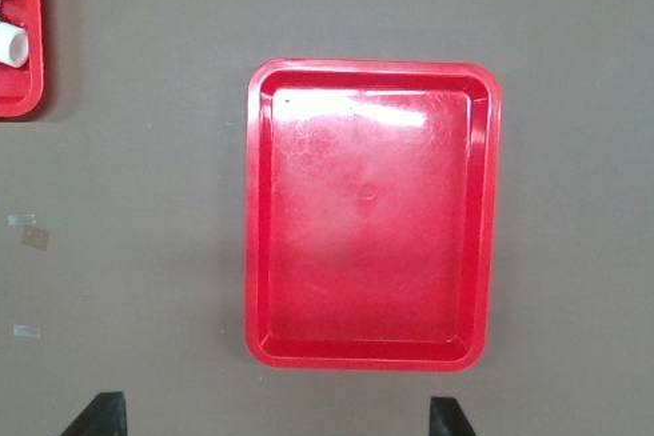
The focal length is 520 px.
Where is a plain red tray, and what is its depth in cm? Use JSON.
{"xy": [374, 154], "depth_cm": 57.0}
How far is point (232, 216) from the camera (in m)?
0.579
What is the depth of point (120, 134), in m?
0.569
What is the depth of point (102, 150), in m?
0.571
